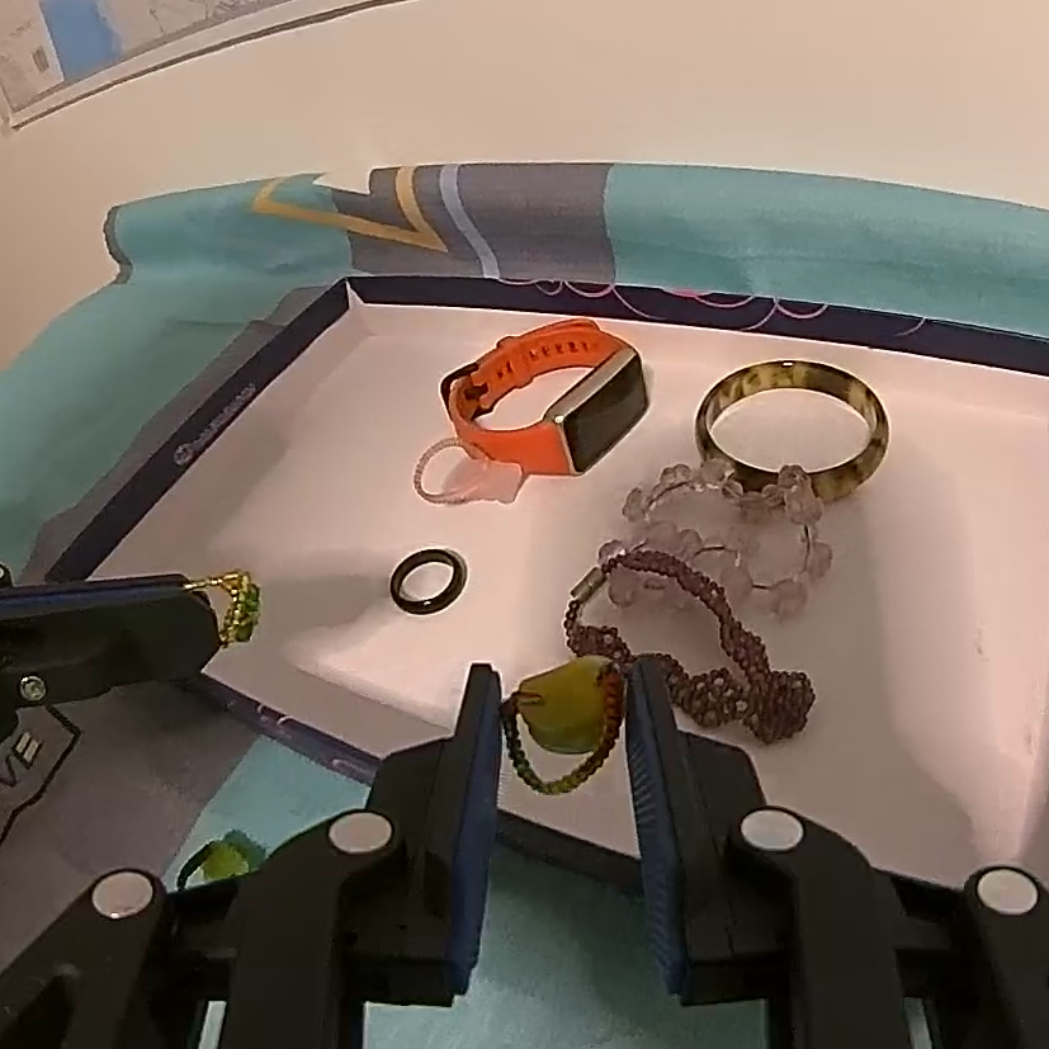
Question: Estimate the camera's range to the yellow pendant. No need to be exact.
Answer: 12 cm.

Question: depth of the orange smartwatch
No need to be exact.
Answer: 24 cm.

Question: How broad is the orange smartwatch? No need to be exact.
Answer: 6 cm.

